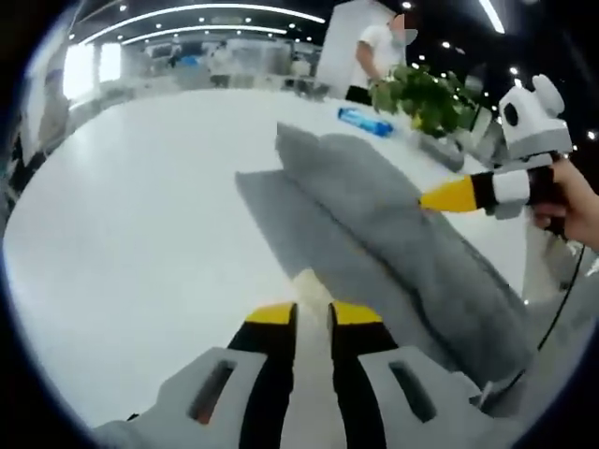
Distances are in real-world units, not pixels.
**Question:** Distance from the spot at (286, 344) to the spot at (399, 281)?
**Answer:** Approximately 12.7 cm.

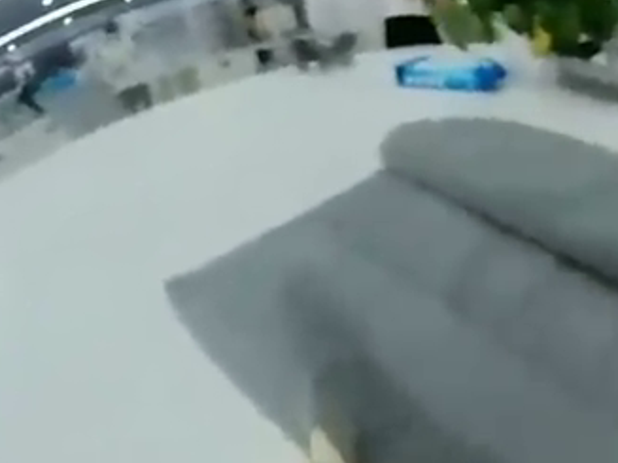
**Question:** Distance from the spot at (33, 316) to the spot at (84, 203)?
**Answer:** Approximately 18.8 cm.

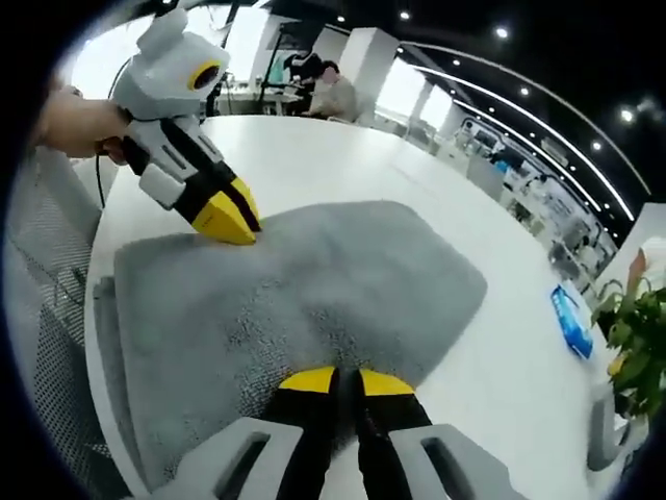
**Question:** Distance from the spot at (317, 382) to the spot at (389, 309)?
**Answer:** Approximately 8.6 cm.

